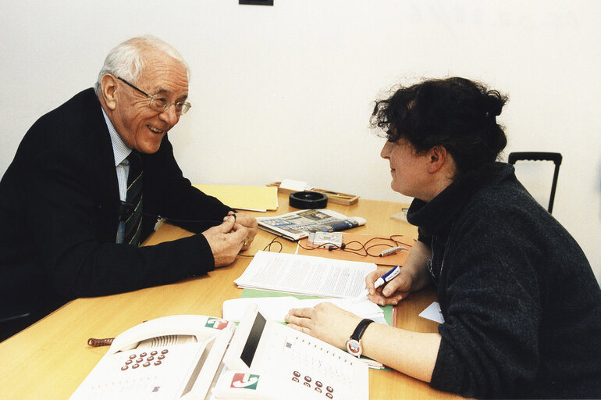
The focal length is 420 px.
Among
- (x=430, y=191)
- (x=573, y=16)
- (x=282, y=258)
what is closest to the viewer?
(x=430, y=191)

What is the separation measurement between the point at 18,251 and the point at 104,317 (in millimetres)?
491

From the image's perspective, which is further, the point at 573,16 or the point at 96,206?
the point at 573,16

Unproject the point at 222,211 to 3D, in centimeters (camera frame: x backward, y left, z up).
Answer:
(-170, 32, -5)

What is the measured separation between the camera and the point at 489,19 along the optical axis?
1.96m

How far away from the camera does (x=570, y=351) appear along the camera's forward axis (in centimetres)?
88

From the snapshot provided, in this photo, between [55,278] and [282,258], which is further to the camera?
[282,258]

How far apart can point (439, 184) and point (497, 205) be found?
20 cm

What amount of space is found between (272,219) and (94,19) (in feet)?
4.81

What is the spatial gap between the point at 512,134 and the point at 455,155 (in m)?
1.32

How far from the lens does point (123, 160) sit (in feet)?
4.90

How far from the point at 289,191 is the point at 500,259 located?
1454 mm

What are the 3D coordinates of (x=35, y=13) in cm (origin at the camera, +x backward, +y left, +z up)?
(-217, 139, 97)

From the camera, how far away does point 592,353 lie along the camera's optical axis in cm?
87

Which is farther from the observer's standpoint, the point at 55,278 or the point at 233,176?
the point at 233,176

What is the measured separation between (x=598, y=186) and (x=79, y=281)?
2.25m

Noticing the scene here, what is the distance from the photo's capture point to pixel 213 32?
215 centimetres

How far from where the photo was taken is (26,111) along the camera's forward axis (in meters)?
2.30

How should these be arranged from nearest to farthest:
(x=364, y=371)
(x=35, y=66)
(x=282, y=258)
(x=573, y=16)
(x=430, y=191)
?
(x=364, y=371)
(x=430, y=191)
(x=282, y=258)
(x=573, y=16)
(x=35, y=66)

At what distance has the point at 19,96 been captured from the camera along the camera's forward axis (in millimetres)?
2277

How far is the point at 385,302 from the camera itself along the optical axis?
3.68ft

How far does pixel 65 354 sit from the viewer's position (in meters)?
0.86

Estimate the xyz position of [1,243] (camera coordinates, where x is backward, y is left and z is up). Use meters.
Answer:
(-1.27, 0.91, -0.13)
